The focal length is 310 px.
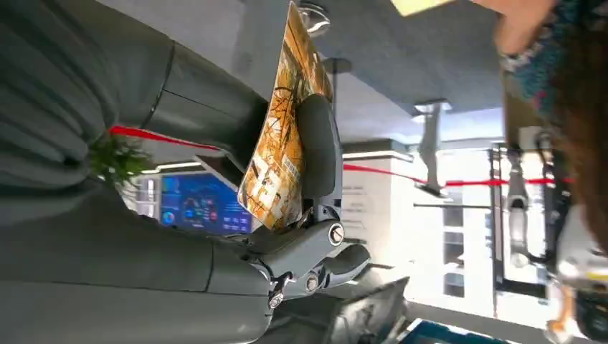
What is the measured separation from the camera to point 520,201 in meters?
1.57

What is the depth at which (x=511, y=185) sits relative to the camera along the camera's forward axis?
1.62m

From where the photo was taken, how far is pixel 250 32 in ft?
4.21

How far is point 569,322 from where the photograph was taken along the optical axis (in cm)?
140.0

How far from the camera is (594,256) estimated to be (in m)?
1.30

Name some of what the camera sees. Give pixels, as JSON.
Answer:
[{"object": "card", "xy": [283, 135]}]

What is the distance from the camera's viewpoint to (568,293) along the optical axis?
55.15 inches
